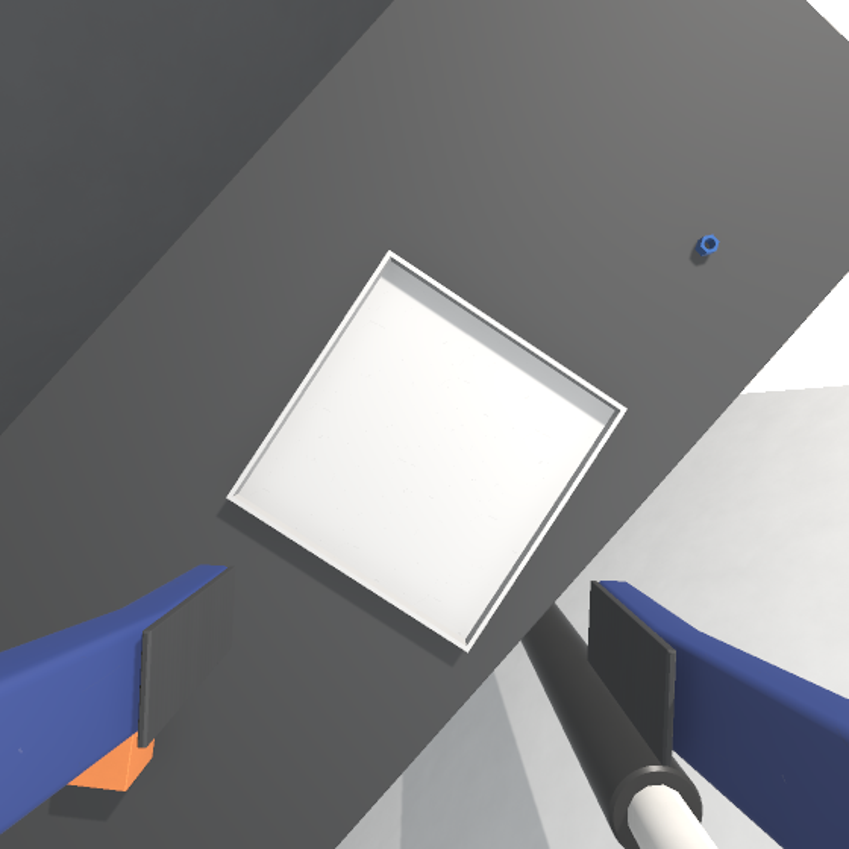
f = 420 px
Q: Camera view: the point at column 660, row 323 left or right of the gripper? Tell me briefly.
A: I'd say right.
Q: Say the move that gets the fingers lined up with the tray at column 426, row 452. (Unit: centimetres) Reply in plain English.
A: 0.9 cm to the right and 2.7 cm up in the end effector's frame.
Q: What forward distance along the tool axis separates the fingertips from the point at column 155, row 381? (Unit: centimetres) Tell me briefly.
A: Approx. 28.4 cm.
